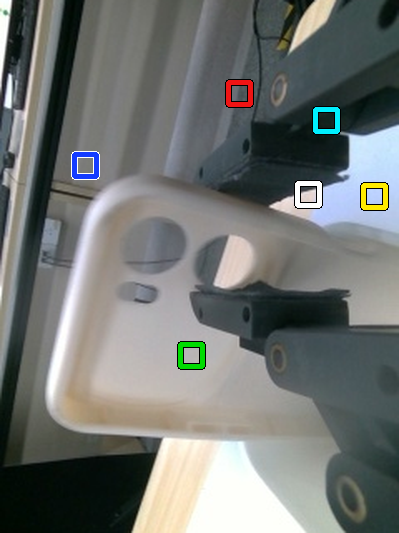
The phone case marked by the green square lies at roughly 10.8 cm from the camera.
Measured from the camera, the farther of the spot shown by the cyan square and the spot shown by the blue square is the spot shown by the blue square.
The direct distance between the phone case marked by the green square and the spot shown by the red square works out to 158.5 cm.
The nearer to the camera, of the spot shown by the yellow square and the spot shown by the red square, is the spot shown by the yellow square.
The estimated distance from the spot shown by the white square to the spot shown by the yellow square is 5.4 cm.
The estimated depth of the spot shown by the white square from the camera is 25.4 cm.
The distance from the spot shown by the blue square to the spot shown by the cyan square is 126.4 cm.
